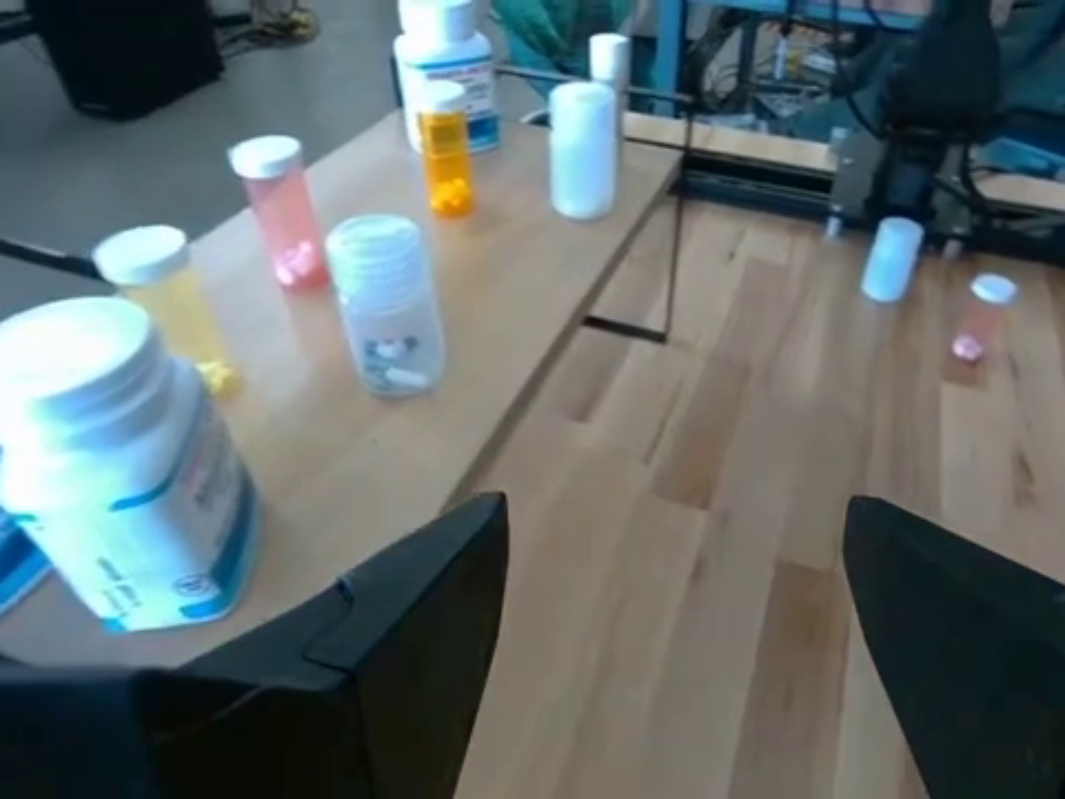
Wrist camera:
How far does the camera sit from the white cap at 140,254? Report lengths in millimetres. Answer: Approx. 234mm
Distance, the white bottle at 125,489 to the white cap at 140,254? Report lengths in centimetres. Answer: Approx. 10.3cm
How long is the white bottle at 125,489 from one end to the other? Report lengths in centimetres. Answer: Approx. 9.2cm
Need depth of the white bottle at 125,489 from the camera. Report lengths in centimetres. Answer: Approx. 16.9cm
